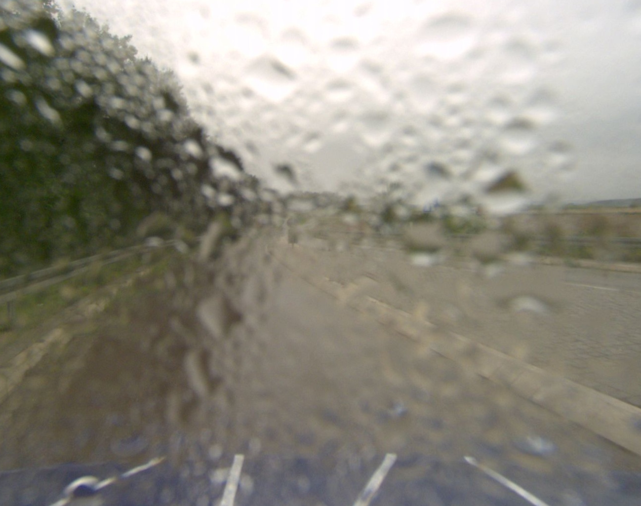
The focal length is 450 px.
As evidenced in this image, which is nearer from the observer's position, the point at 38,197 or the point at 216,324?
the point at 216,324

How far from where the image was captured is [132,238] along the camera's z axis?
28275 mm

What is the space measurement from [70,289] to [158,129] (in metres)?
17.7

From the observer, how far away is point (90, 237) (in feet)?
54.8

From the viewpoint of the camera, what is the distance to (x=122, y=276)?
1279 centimetres

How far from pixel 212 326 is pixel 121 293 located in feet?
11.0

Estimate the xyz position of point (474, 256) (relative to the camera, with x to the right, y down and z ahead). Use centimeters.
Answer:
(579, 11, 1919)

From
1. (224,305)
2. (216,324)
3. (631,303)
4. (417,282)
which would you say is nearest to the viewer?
(216,324)

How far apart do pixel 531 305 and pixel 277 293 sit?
5.01m

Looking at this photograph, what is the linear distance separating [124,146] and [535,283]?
63.1ft

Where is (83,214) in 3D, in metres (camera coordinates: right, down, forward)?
(-8.81, -1.39, 15.23)

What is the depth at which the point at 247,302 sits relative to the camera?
9168 mm

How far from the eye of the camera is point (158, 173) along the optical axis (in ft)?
105

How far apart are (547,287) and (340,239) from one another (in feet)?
92.7

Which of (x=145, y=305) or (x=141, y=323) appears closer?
(x=141, y=323)

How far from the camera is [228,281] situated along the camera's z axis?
12.3m

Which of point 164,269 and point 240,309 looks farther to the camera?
point 164,269

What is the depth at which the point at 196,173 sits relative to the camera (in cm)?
3606

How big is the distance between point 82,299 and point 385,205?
34.7 m

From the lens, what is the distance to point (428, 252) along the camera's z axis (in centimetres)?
2272

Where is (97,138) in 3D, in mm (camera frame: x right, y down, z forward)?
(-9886, -5023, 18131)

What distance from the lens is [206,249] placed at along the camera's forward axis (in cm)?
2837

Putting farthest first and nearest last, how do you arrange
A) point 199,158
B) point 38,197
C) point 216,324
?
point 199,158, point 38,197, point 216,324
